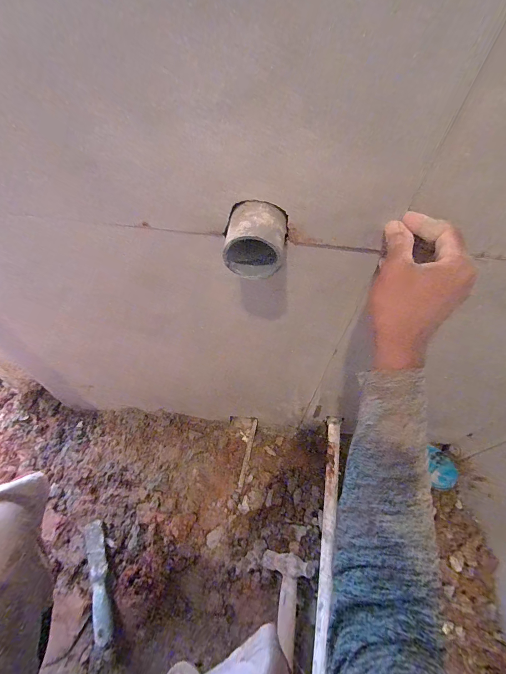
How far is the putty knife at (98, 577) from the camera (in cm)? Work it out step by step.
Edge pixels: (93, 521), (105, 648)
Physical size across the line of sight ≈ 23.9 cm
Apparent size = √((105 - 93)² + (648 - 521)²) = 128 px
Focal length ≈ 320 px
Depth = focal length · physical size / apparent size = 320 · 23.9 / 128 = 59.8 cm
